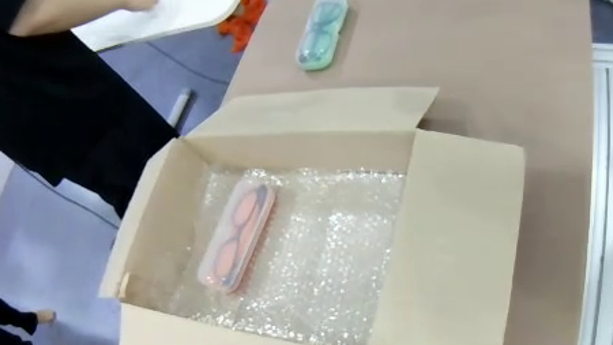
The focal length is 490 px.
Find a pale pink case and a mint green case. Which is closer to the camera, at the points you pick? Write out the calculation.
Pale pink case: at (237, 236), depth ≈ 64.5 cm
Mint green case: at (323, 30), depth ≈ 76.6 cm
Depths: 64.5 < 76.6
Closer to the camera: pale pink case
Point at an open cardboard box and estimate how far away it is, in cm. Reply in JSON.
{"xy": [446, 250], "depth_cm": 47.1}
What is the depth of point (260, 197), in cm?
65.8
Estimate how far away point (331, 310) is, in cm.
58.0
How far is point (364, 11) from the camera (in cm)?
79.0
